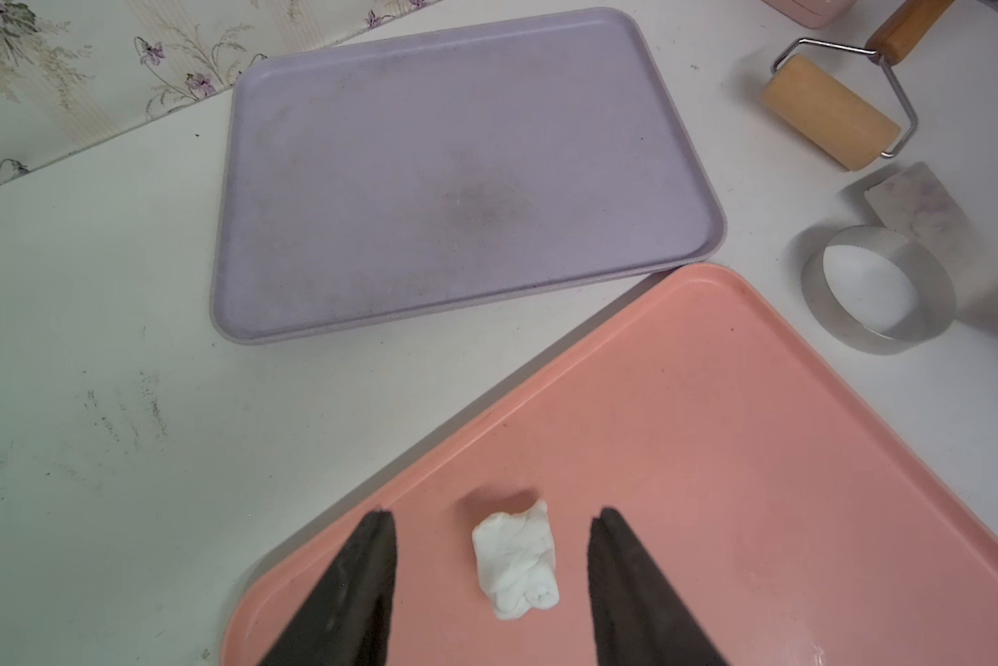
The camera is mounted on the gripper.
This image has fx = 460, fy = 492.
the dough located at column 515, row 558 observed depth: 23.8 cm
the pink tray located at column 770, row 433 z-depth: 28.9 cm
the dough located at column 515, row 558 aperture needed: 4.2 cm
